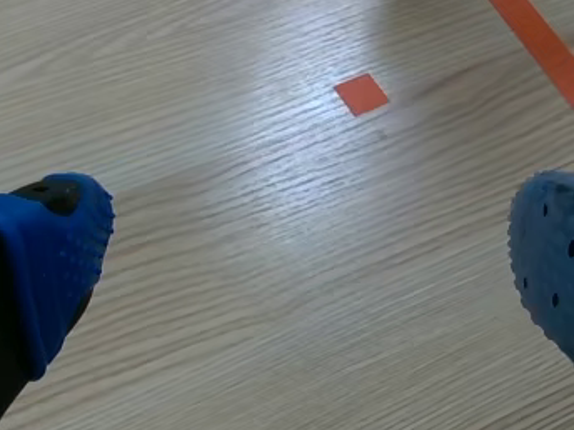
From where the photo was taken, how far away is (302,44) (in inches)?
12.88

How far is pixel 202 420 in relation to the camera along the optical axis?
0.25 m

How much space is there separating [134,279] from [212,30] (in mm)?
135

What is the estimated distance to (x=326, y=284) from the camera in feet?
0.91

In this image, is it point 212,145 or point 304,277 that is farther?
point 212,145

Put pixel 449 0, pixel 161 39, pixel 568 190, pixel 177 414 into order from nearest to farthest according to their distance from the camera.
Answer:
pixel 568 190 < pixel 177 414 < pixel 161 39 < pixel 449 0

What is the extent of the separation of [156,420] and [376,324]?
0.310ft

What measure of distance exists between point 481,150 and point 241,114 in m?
0.11

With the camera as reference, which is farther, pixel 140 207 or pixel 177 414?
pixel 140 207

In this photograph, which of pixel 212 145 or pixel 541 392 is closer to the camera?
pixel 541 392

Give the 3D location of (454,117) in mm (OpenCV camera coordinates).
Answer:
(80, -47, 315)

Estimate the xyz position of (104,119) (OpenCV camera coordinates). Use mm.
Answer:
(-86, -45, 303)

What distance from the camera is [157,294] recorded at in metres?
0.27

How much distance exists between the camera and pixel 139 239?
0.28 m

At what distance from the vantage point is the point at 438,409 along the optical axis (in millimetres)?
259

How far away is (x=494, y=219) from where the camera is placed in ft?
0.96

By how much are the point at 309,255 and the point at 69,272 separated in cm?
17.9

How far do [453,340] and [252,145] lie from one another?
121mm

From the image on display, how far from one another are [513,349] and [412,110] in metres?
0.12

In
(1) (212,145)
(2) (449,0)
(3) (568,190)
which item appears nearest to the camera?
(3) (568,190)

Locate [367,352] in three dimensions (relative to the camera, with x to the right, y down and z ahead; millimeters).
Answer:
(32, 55, 266)

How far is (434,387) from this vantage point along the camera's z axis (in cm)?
26.2

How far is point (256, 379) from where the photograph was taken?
0.850ft
